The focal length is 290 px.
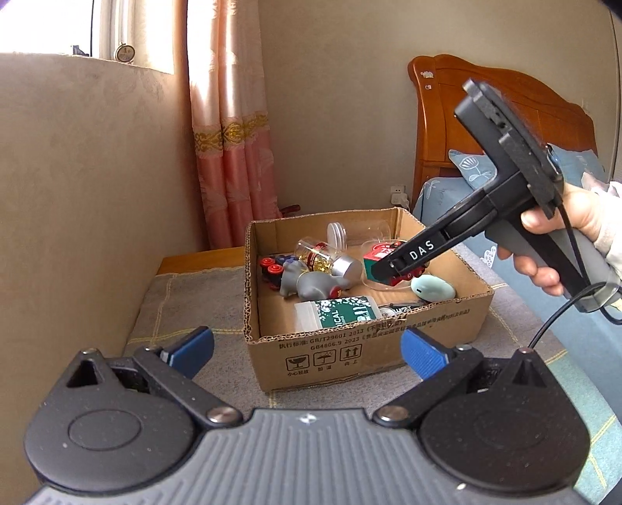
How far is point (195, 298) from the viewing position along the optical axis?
38.4 centimetres

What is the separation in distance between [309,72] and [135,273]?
1.182m

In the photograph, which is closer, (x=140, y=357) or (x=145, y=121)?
(x=140, y=357)

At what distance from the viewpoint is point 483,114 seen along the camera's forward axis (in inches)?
5.18

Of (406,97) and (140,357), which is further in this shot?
(406,97)

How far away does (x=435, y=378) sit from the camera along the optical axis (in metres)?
0.073

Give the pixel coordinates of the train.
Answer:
[387, 250]

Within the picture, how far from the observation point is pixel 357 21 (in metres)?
1.005

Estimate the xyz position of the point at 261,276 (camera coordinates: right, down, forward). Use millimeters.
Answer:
(-66, 22, 408)

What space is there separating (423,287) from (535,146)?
9.09 inches

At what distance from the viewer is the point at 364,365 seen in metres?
0.266

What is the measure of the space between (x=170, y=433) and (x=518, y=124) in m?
0.202

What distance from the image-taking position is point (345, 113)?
4.075 ft

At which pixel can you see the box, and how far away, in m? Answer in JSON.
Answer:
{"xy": [350, 350], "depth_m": 0.247}

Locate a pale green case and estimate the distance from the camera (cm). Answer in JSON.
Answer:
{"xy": [432, 288], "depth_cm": 32.3}

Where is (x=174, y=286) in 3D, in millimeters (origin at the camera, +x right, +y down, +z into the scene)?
(-204, 40, 409)

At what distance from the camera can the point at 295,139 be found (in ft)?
4.193

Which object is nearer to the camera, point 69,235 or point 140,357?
point 140,357

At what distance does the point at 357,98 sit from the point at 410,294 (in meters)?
1.179

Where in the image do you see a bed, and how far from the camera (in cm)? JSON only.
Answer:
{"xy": [447, 123], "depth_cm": 114.4}

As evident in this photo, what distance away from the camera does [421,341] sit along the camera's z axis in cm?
11.5
